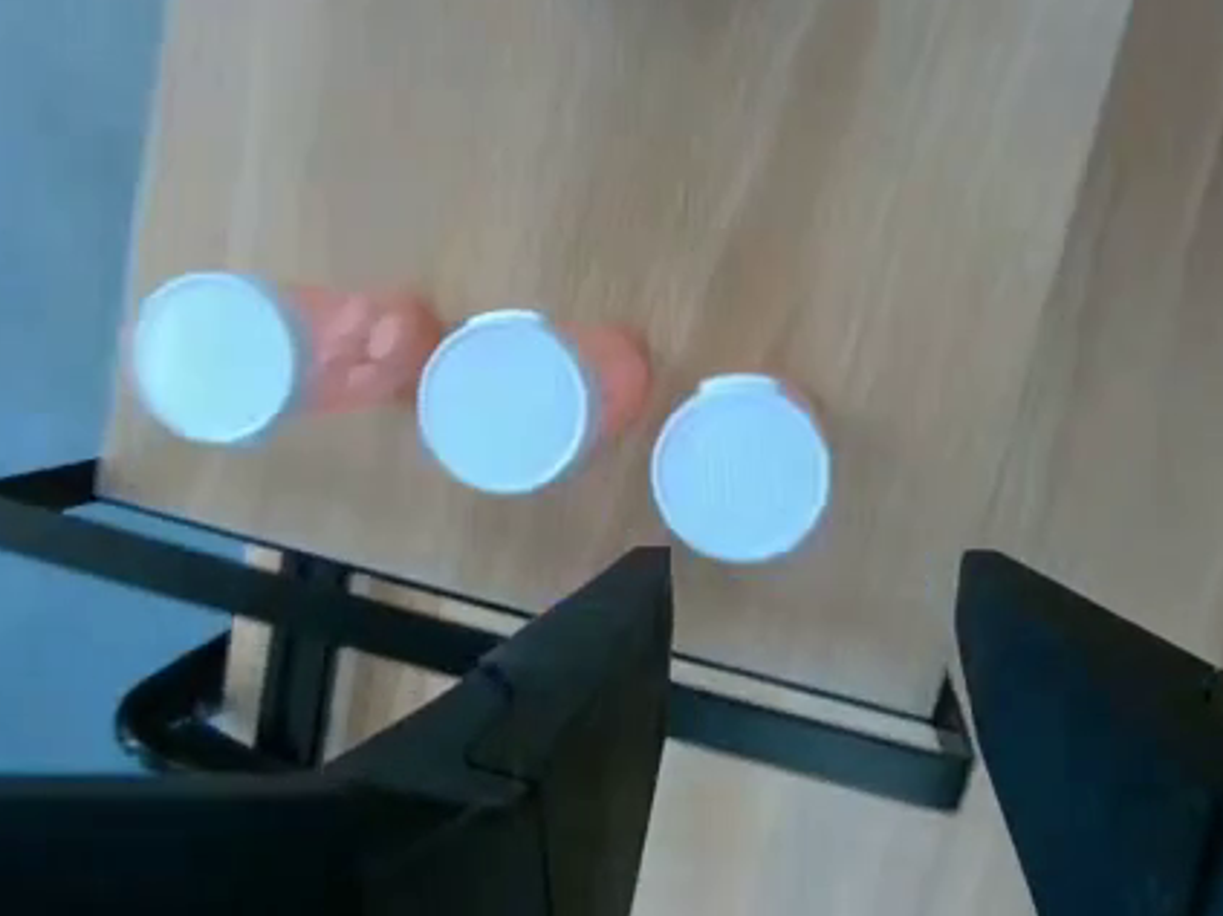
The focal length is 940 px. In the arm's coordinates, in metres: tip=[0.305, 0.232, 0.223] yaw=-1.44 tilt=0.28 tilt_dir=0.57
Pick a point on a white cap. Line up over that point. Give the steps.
White cap: at (744, 455)
Going straight down, the gripper lands at: (847, 487)
Error right in the picture: about -0.013 m
Error up in the picture: about 0.013 m
Picture right, in the arm's axes = (cos(yaw), sin(yaw)) = (cos(-1.44), sin(-1.44)) = (0.130, -0.991)
Picture up, in the arm's axes = (-sin(yaw), cos(yaw)) = (0.991, 0.130)
Move = error right * picture right + error up * picture up = -0.013 * (0.130, -0.991) + 0.013 * (0.991, 0.130) = (0.011, 0.015) m
Target = tip + move = (0.305, 0.232) + (0.011, 0.015) = (0.316, 0.247) m
Distance to move = sqrt(0.011^2 + 0.015^2) = 0.019 m
Lined up before moving (within 0.02 m)? 0.019 < 0.02, so yes
